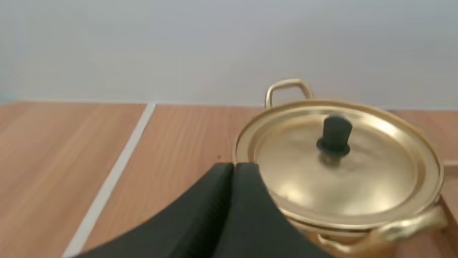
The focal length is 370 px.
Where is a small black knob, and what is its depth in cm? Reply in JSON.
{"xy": [332, 142], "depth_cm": 29.0}
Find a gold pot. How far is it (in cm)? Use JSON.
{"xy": [351, 173], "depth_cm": 27.6}
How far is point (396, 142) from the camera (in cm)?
32.5
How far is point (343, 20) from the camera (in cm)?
45.8
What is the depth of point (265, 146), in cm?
31.5
